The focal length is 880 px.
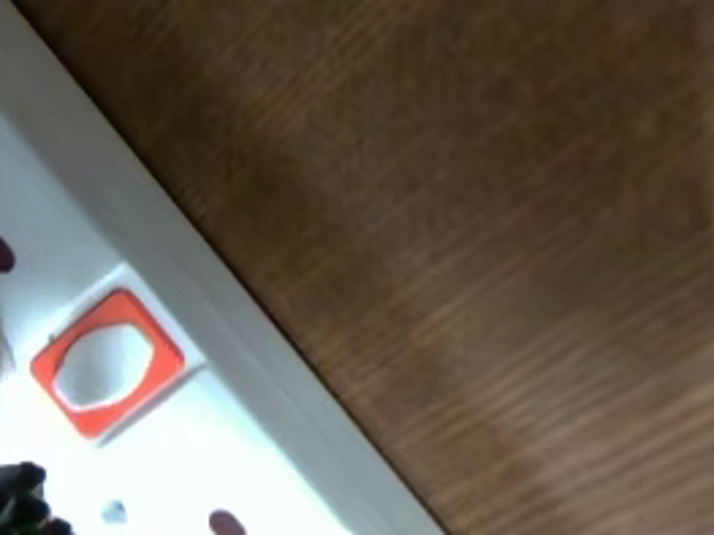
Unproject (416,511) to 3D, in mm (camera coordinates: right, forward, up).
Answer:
(11, 152, -41)

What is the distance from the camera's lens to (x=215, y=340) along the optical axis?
14.2 cm

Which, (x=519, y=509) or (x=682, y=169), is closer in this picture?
(x=682, y=169)

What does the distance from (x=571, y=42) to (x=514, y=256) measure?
0.034m

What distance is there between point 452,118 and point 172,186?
0.174ft

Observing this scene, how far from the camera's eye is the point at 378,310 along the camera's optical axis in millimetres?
146

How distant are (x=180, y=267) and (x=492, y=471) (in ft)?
0.201

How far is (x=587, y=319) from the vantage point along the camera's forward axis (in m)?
0.131

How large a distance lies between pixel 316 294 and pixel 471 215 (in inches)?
1.27

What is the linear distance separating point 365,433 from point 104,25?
0.267 ft

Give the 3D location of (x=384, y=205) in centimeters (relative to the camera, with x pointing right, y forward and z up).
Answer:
(0.5, 13.8, 1.0)

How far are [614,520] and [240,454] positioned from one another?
0.199ft

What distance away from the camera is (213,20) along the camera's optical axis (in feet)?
0.455

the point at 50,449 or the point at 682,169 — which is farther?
the point at 50,449

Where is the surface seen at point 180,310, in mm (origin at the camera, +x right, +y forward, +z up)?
(-26, 140, -6)

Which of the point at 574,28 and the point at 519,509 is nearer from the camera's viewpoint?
the point at 574,28

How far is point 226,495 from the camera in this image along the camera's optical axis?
0.463 feet

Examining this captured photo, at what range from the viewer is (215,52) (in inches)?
5.54

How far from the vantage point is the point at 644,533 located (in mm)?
141

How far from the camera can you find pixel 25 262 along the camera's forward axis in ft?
0.455

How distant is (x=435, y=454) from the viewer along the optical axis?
0.153 metres
